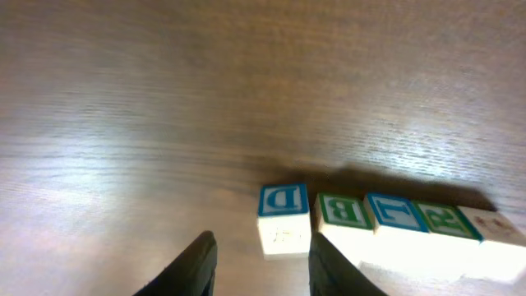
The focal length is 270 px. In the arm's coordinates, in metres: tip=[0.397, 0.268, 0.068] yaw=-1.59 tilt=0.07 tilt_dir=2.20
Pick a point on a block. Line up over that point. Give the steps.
Block: pixel (283, 215)
Going straight down, the gripper lands at: (268, 147)
Offset right in the picture ≈ 0.010 m
Offset up in the picture ≈ -0.027 m
Picture right, in the arm's axes = (cos(yaw), sin(yaw)) = (cos(-1.59), sin(-1.59)) = (-0.019, -1.000)
Picture up, in the arm's axes = (-sin(yaw), cos(yaw)) = (1.000, -0.019)
Move = offset right × picture right + offset up × picture up = 0.010 × (-0.019, -1.000) + (-0.027) × (1.000, -0.019) = (-0.027, -0.009) m
Goal = tip + move = (0.397, 0.268) + (-0.027, -0.009) = (0.370, 0.259) m
Length of the move = √((-0.027)² + (-0.009)²) = 0.028 m
Lined up before the move (within 0.02 m)? 0.028 ≥ 0.02, so no
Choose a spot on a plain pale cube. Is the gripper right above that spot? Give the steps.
Plain pale cube: pixel (499, 262)
Going straight down, the gripper lands at: (268, 147)
Offset right in the picture ≈ 0.135 m
Offset up in the picture ≈ -0.055 m
Picture right, in the arm's axes = (cos(yaw), sin(yaw)) = (cos(-1.59), sin(-1.59)) = (-0.019, -1.000)
Picture up, in the arm's axes = (-sin(yaw), cos(yaw)) = (1.000, -0.019)
Move = offset right × picture right + offset up × picture up = 0.135 × (-0.019, -1.000) + (-0.055) × (1.000, -0.019) = (-0.058, -0.134) m
Goal = tip + move = (0.397, 0.268) + (-0.058, -0.134) = (0.339, 0.134) m
Length of the move = √((-0.058)² + (-0.134)²) = 0.146 m
Lined up (within 0.02 m)? 0.146 ≥ 0.02, so no
